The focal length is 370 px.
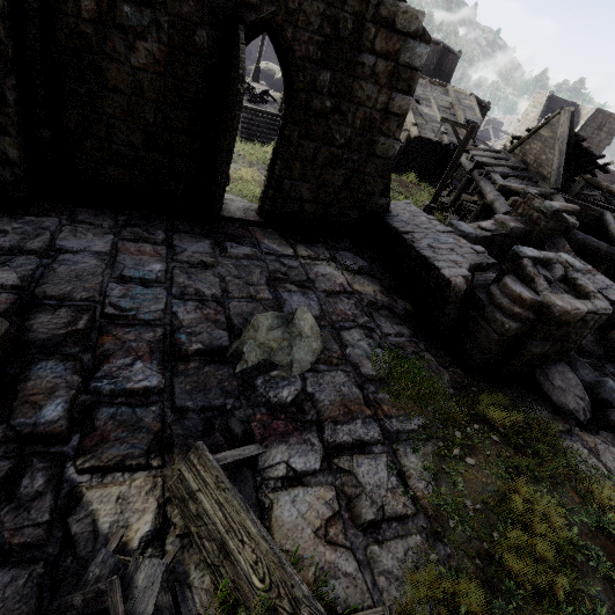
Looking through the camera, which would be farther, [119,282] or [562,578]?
[119,282]

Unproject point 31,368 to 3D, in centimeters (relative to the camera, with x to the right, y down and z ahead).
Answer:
(-325, 72, 425)

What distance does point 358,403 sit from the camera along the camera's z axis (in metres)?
5.55

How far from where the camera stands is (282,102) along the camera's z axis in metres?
21.8

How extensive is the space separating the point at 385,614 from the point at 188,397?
9.65 feet

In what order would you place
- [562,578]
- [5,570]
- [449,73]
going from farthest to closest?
[449,73]
[562,578]
[5,570]

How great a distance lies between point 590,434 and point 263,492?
5.96 m

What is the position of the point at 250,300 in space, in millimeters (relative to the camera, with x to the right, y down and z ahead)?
(-1033, -137, 6608)

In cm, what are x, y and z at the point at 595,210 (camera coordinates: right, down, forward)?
(1257, -430, 1664)

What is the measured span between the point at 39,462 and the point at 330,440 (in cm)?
320

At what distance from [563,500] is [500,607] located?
1728 millimetres

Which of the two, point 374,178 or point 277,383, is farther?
point 374,178

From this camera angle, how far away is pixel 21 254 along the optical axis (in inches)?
221

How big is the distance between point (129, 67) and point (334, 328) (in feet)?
19.5

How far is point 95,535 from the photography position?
333 centimetres

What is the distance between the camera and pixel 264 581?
10.4ft

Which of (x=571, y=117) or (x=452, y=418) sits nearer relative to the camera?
(x=452, y=418)

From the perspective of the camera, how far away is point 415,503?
464 centimetres

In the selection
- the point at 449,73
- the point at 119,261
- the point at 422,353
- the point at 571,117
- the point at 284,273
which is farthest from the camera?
the point at 449,73

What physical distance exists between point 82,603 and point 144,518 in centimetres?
102

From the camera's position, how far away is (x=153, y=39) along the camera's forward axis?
6.12m

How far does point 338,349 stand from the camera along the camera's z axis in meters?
6.33

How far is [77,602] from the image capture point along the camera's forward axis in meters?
2.53
